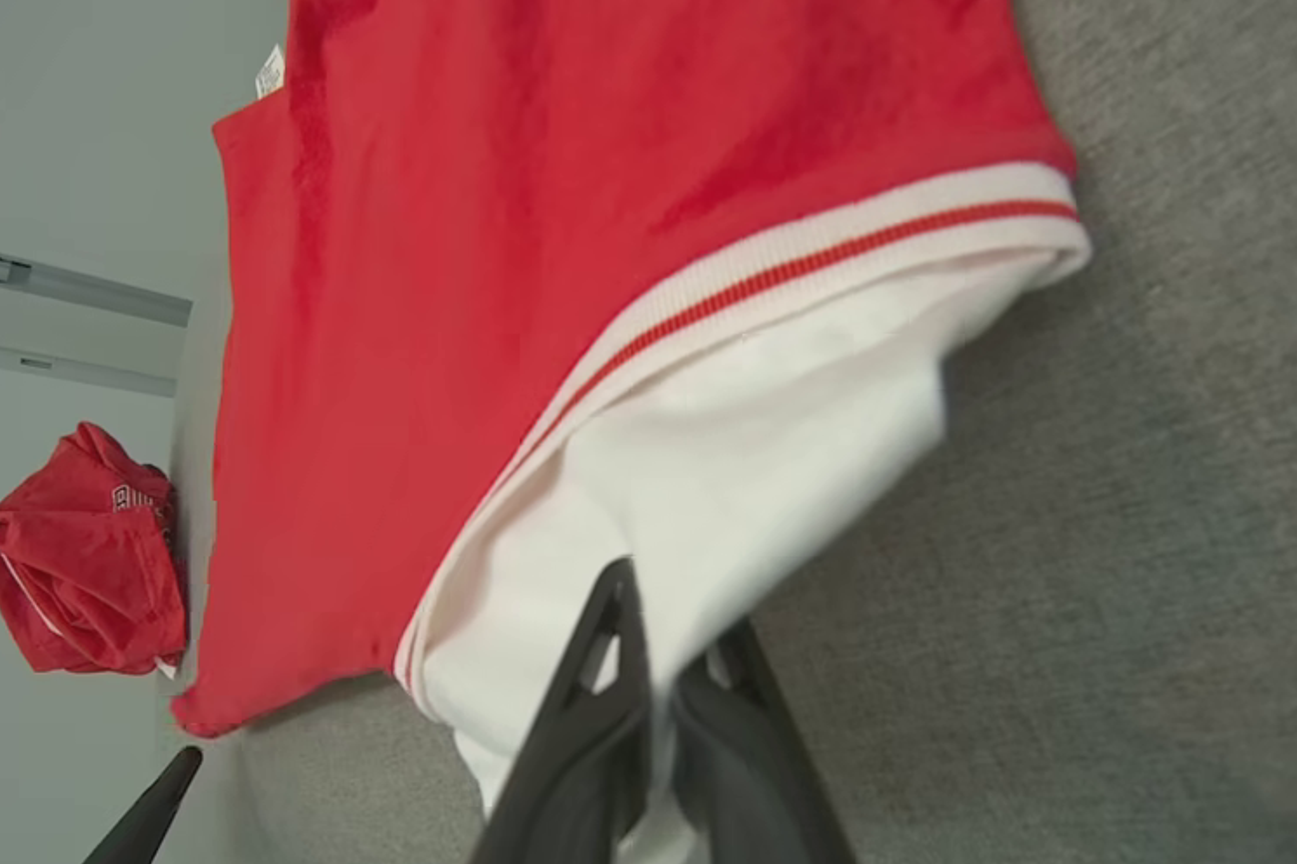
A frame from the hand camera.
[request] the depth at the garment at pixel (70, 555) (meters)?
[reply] ~0.462 m.
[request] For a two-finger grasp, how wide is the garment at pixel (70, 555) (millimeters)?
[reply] ~105 mm.
